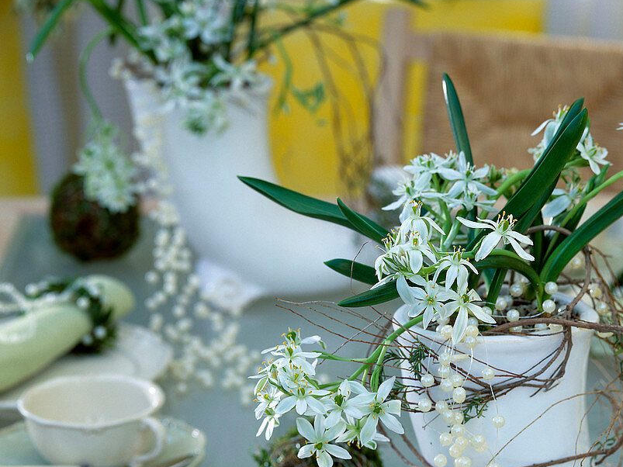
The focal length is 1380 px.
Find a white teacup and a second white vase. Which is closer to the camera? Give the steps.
White teacup: at (95, 420), depth ~ 107.6 cm
Second white vase: at (235, 209), depth ~ 129.1 cm
Depths: 107.6 < 129.1
Closer to the camera: white teacup
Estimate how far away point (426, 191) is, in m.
0.85
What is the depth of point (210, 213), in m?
1.30
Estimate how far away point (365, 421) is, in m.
0.80
